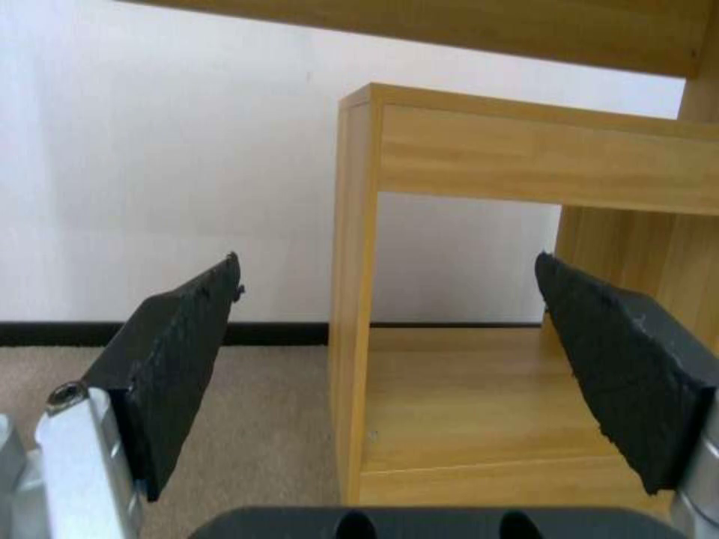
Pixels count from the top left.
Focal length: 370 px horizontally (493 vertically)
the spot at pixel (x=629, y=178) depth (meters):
0.41
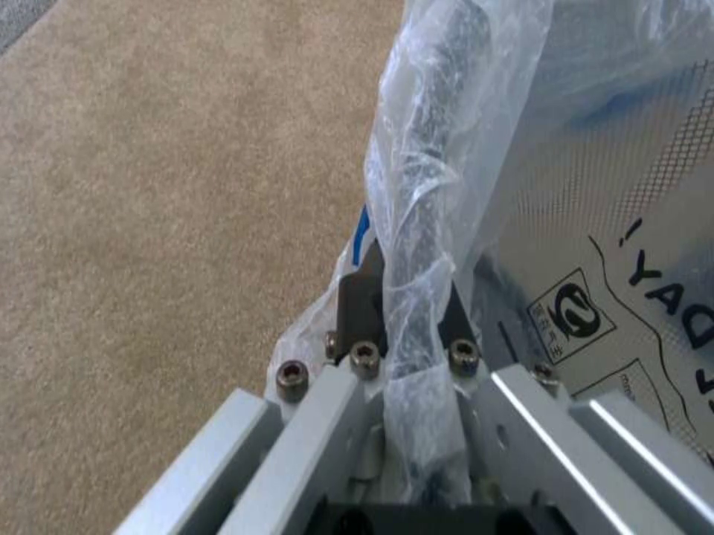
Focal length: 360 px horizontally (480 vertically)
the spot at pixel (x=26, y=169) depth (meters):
0.34
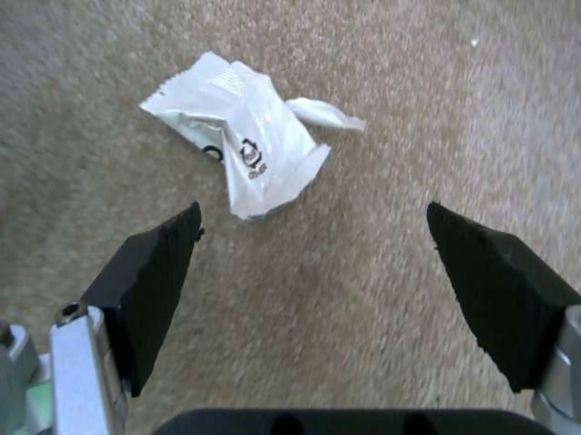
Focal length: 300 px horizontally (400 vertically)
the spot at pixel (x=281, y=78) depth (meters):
0.19
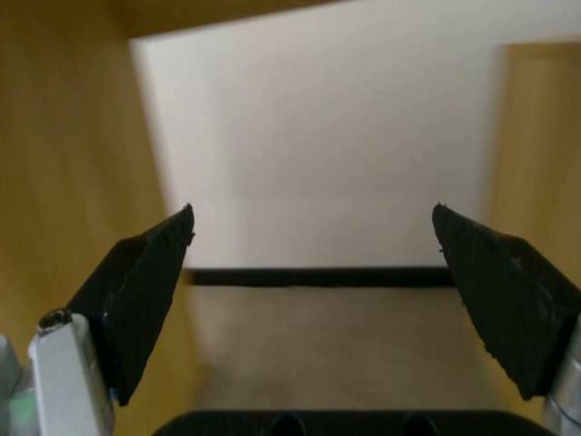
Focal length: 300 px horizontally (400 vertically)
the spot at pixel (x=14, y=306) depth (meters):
0.31
